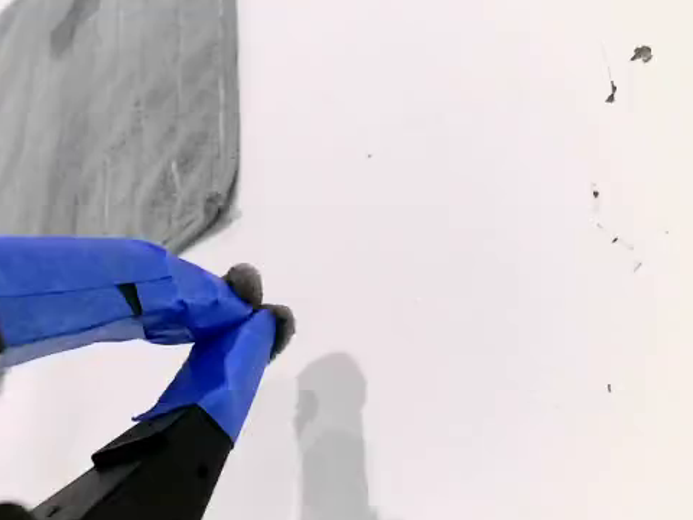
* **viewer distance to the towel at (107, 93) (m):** 0.294
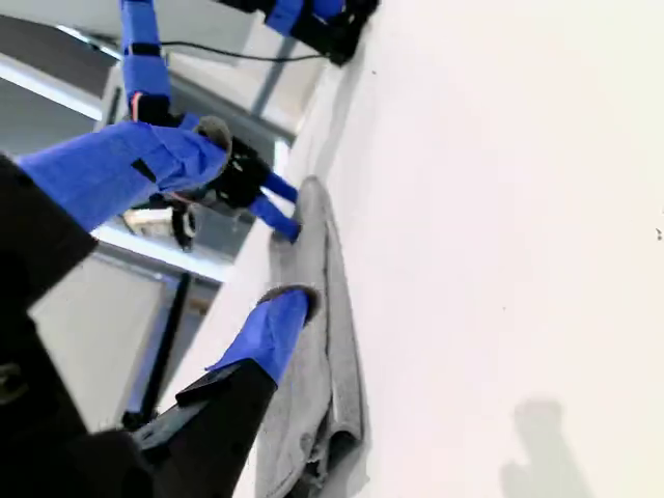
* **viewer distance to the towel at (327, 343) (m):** 0.326
